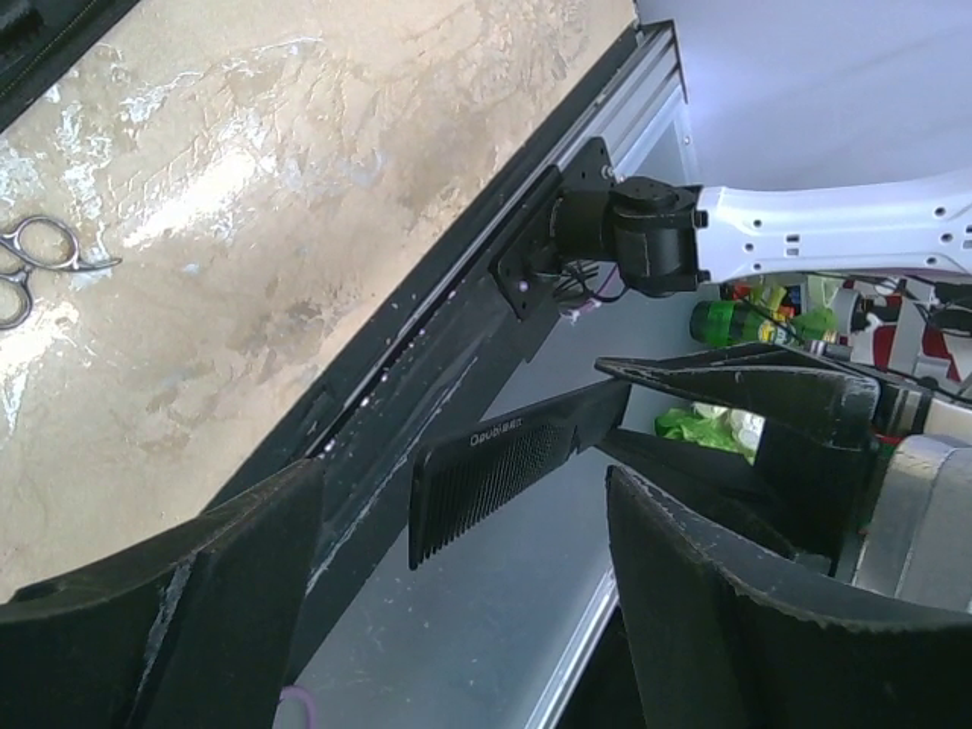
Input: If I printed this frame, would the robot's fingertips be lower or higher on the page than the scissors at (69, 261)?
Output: Lower.
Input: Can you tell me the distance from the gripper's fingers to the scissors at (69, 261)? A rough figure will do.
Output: 24 centimeters.
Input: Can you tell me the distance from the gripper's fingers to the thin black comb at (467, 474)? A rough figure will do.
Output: 4 centimeters.
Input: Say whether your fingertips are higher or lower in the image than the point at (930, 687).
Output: Higher.
